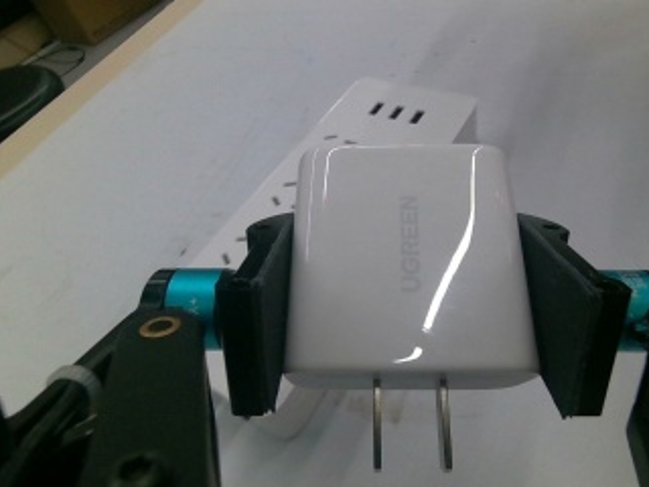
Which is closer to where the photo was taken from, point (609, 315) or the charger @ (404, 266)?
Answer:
Point (609, 315).
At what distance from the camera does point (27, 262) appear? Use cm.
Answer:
30.4 centimeters.
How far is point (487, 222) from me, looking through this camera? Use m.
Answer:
0.095 meters.
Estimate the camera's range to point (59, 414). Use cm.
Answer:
6.8 centimeters.
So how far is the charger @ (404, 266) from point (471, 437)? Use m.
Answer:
0.116 meters.
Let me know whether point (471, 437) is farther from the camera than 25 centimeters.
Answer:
No.
